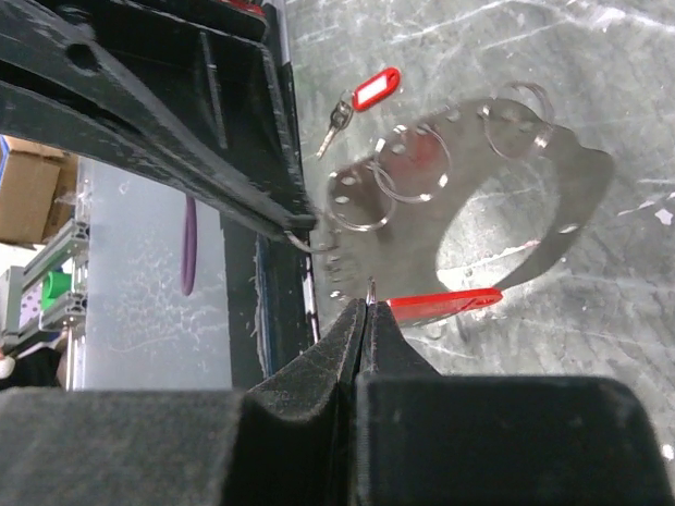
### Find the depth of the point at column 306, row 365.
about 9.3 centimeters

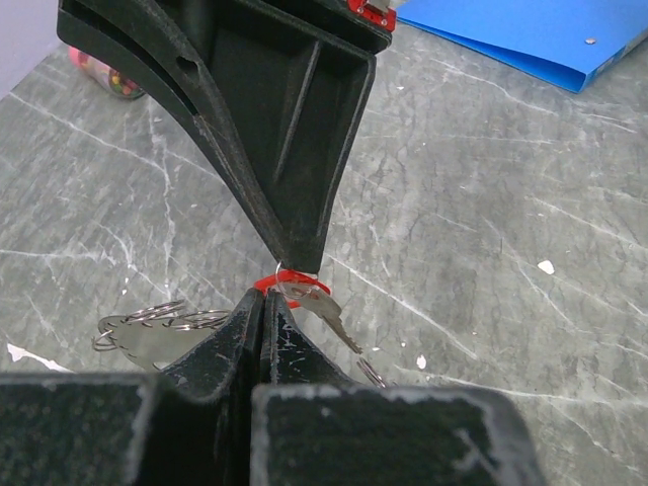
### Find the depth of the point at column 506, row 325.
about 28.1 centimeters

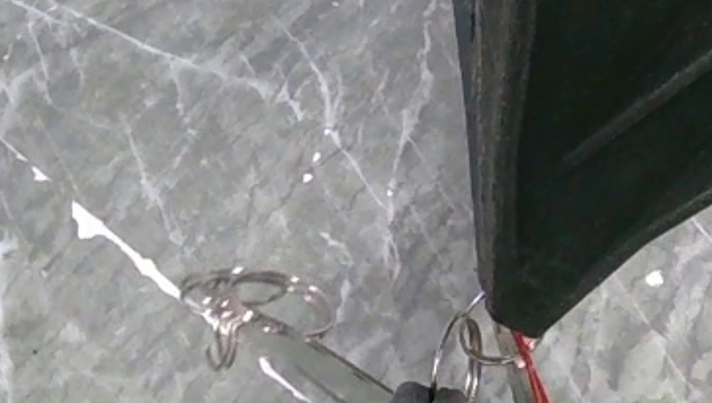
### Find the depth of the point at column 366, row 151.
about 35.9 centimeters

